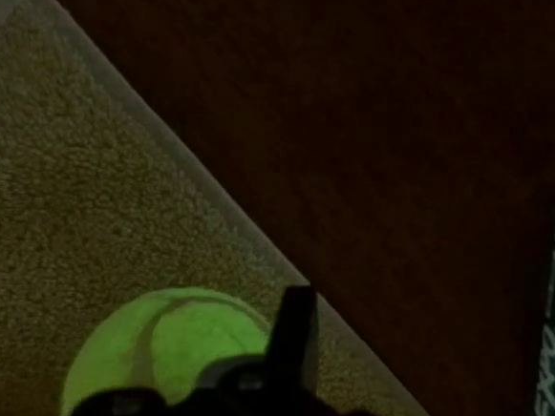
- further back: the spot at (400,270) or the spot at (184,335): the spot at (400,270)
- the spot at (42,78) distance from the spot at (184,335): 8.6 centimeters
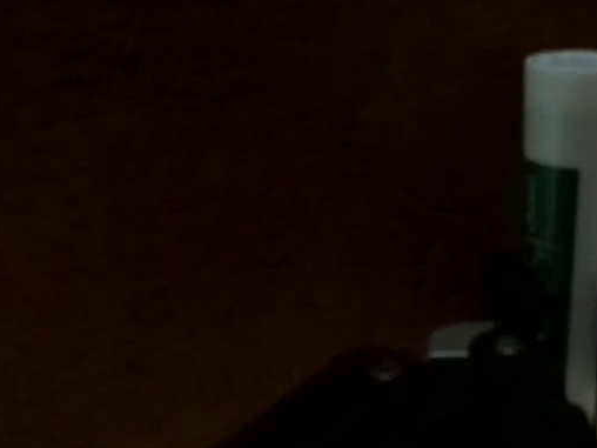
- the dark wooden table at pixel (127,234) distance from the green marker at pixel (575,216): 8.0 centimeters
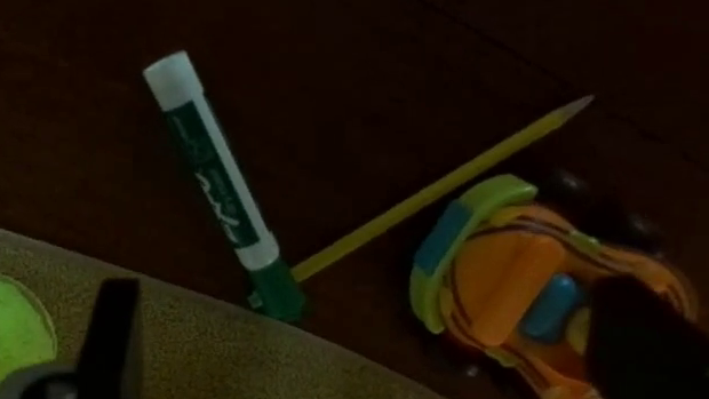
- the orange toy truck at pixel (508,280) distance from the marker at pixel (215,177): 12.0 centimeters
